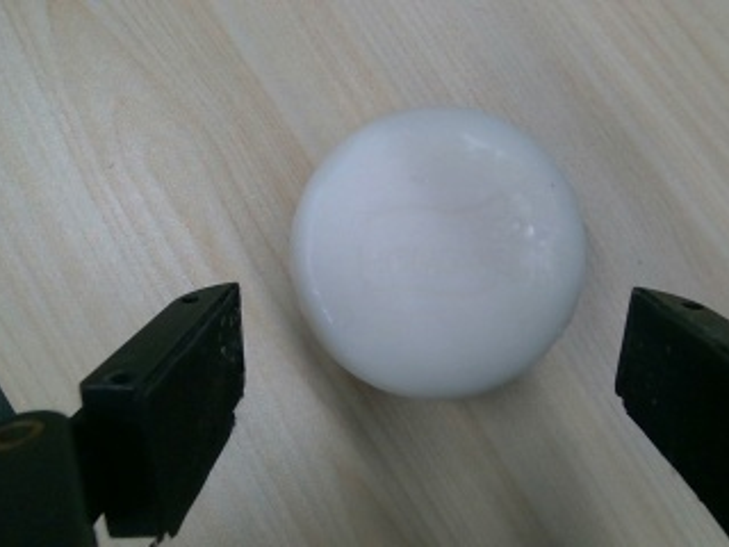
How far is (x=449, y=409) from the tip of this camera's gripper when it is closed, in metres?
0.041

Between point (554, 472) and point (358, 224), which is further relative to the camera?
point (554, 472)

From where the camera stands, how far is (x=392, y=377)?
10.3cm

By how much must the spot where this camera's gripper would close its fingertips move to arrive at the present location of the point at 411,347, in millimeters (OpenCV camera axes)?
(-3, 9, -10)

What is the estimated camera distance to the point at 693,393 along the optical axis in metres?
0.073

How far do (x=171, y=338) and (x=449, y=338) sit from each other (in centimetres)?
5.3

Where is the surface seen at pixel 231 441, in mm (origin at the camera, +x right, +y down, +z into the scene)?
(-37, 46, 138)

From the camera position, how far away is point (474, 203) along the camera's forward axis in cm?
10.2

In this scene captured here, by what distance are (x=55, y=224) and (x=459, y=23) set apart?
12.8 centimetres

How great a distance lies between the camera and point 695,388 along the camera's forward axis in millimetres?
73

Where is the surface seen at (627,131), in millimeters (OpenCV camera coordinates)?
(75, -41, 139)

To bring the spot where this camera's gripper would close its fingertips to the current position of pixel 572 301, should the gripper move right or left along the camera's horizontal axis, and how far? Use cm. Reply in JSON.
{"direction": "right", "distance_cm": 3.1}

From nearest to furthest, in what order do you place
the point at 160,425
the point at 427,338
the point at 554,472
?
the point at 160,425 → the point at 427,338 → the point at 554,472

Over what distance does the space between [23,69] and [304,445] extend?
0.134 metres

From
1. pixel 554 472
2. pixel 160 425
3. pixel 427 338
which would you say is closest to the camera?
pixel 160 425

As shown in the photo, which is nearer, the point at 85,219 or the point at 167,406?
the point at 167,406

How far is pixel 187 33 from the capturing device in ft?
0.471

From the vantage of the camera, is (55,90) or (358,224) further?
(55,90)

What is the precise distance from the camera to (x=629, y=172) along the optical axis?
0.138 meters

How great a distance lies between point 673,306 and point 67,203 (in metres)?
0.151

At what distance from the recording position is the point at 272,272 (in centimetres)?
14.0

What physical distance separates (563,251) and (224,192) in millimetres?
92

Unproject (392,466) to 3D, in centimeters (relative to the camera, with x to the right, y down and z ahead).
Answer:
(0.8, 5.3, 13.7)

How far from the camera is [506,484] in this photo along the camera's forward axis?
136 millimetres

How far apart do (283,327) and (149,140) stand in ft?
0.215

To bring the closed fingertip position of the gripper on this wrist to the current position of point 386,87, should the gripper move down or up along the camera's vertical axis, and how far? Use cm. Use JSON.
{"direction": "up", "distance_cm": 6.0}

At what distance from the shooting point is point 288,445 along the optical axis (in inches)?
5.42
